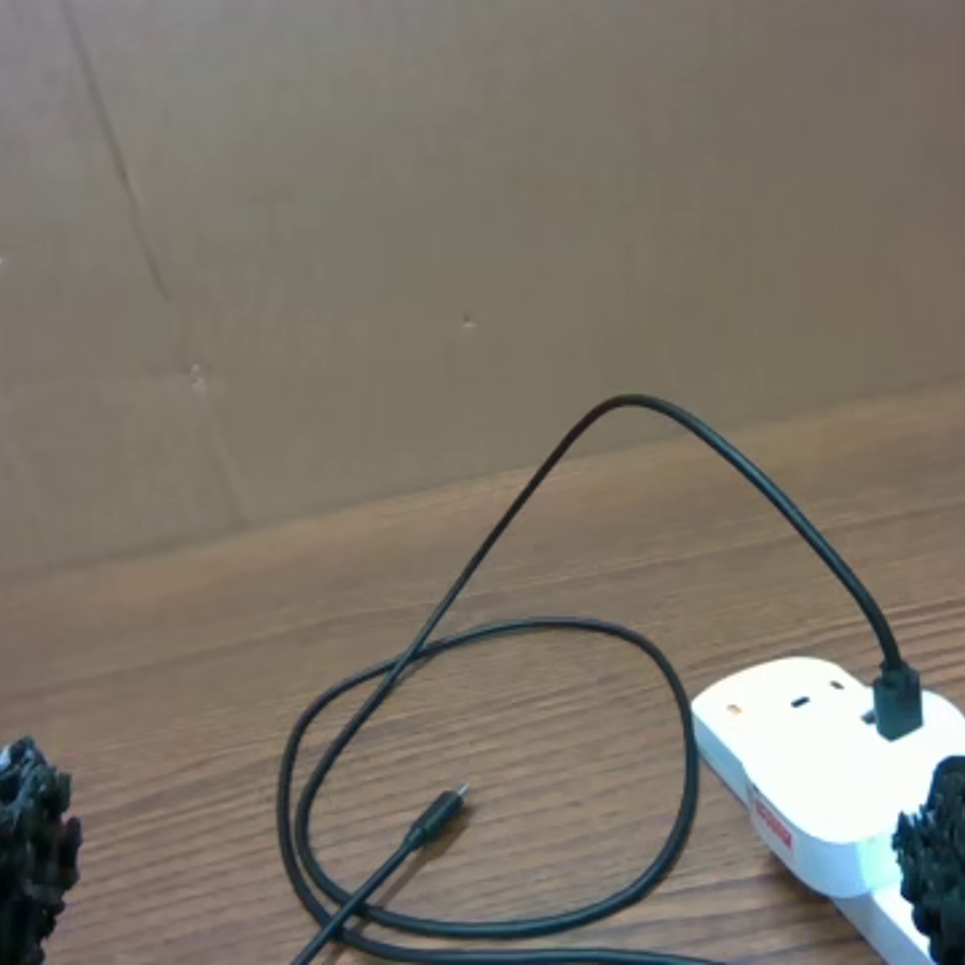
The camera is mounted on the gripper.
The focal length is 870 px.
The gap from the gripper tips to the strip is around 0.206 m.
